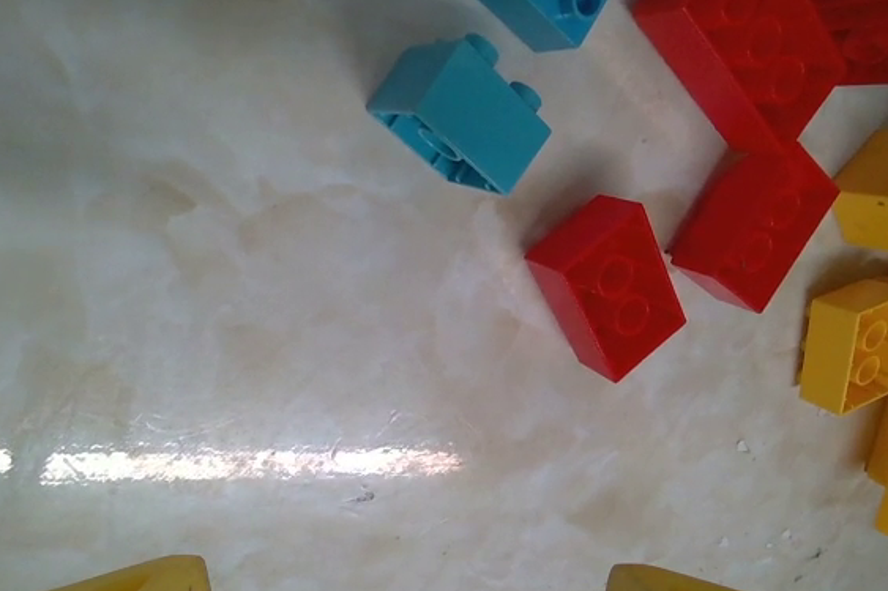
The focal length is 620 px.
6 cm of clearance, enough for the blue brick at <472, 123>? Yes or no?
yes
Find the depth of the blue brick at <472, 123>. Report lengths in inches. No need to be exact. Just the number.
5
